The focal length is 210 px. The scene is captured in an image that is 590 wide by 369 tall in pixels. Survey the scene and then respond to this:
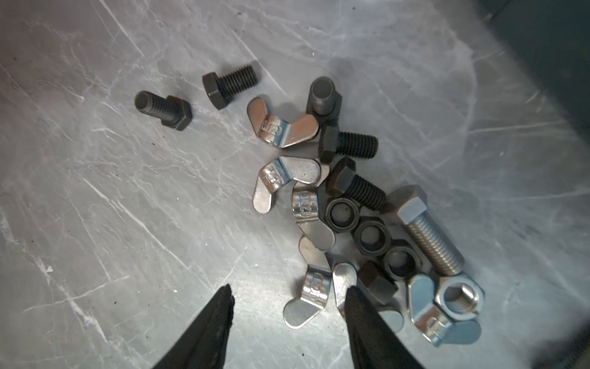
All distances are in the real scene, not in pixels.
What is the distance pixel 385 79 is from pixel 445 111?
0.132 ft

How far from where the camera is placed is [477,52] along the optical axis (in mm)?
122

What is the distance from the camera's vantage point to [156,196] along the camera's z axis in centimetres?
16.9

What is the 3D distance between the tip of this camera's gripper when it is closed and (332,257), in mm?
57

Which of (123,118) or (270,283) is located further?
(123,118)

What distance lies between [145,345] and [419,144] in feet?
0.845

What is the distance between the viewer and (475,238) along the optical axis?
0.124 m

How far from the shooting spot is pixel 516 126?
0.390 feet

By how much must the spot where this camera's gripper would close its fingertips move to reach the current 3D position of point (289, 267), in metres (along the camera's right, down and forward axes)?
(0.002, 0.008, 0.054)

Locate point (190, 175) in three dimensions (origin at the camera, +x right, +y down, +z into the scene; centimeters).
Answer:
(-7.6, -0.3, 16.2)

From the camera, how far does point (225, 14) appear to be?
6.06 inches

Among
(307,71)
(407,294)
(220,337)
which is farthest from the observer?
(307,71)

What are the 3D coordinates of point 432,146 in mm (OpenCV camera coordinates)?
(89, -19, 128)

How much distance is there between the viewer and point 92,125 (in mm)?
181

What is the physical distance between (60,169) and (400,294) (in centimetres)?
29.8

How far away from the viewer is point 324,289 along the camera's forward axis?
13.0 cm

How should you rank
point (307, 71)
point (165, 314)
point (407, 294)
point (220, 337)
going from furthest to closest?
point (165, 314) → point (307, 71) → point (407, 294) → point (220, 337)

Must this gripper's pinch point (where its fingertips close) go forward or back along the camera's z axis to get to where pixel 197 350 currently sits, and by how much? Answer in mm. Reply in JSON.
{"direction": "back", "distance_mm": 32}

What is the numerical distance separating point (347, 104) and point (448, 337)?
5.57 inches

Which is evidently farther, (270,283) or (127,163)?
(127,163)

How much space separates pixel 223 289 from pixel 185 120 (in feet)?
0.389

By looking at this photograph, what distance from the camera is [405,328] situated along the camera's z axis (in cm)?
13.3

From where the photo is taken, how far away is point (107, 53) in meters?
0.176

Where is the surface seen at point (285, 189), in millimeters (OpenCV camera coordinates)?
(-2, 7, 147)

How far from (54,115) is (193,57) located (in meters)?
0.148

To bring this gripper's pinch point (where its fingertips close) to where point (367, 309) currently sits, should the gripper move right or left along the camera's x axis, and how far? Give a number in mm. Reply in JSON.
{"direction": "right", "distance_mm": 30}

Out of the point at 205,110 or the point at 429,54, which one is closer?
the point at 429,54
